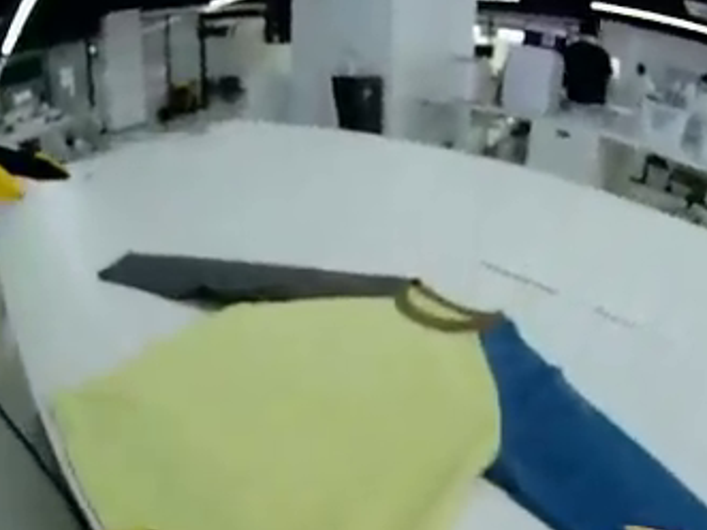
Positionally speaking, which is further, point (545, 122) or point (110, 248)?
point (545, 122)

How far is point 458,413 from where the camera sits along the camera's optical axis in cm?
36.4

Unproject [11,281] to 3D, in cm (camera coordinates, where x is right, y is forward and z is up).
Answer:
(-61.3, 64.6, 0.1)

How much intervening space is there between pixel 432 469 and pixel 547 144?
240.2 centimetres

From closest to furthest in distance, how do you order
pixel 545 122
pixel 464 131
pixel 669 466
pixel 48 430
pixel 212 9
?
1. pixel 669 466
2. pixel 48 430
3. pixel 545 122
4. pixel 464 131
5. pixel 212 9

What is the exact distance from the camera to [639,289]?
0.568 meters

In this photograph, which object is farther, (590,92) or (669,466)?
(590,92)

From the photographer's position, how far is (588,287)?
57.1 cm

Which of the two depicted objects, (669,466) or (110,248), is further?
(110,248)

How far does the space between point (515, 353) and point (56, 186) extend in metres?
1.462

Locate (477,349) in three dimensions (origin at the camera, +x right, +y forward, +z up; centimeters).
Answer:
(12.6, 44.4, -8.4)

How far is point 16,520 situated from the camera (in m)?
0.252

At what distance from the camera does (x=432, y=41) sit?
9.857 ft

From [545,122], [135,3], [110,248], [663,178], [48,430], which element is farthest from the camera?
[135,3]

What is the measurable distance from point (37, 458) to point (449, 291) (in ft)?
1.644

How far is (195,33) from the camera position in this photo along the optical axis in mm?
5753

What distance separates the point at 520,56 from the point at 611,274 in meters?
2.164

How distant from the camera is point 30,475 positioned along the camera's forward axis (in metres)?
0.300

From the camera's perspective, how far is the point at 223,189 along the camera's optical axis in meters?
0.993

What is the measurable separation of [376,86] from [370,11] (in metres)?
0.564

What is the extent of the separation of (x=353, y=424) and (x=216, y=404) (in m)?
0.126

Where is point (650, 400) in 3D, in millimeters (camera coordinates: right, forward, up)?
(295, 365, -125)

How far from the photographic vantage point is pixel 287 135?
157.0cm
